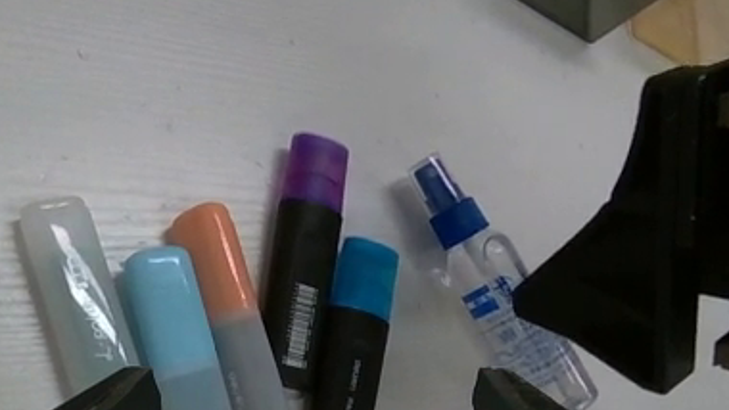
Tell me the width of the purple-capped marker at (x=313, y=182) in the real world. I need it in inches.

It measures about 1.0 inches.

depth from camera for the dark blue-capped marker at (x=365, y=274)
I need it in inches.

It's about 12.0 inches away.

If you measured straight from the dark blue-capped marker at (x=365, y=274) to the purple-capped marker at (x=313, y=182) with a ruler, what would you get (inches)?

I get 1.7 inches.

